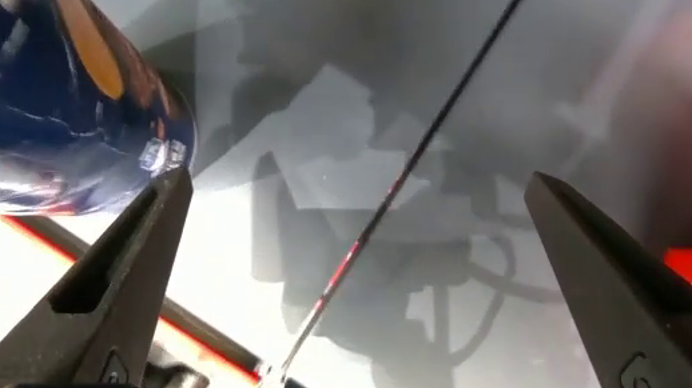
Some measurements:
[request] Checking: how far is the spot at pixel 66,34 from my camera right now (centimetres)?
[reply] The estimated depth of the spot at pixel 66,34 from the camera is 8.5cm.
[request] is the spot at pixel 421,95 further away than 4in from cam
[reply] yes
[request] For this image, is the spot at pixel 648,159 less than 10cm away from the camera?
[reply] no
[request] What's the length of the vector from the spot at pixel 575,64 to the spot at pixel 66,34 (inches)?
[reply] The distance from the spot at pixel 575,64 to the spot at pixel 66,34 is 8.5in.
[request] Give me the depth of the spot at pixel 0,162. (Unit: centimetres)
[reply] From the lens, the spot at pixel 0,162 is about 8.1cm away.
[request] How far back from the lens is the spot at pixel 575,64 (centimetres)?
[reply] Looking through the camera, the spot at pixel 575,64 is about 21.7cm away.
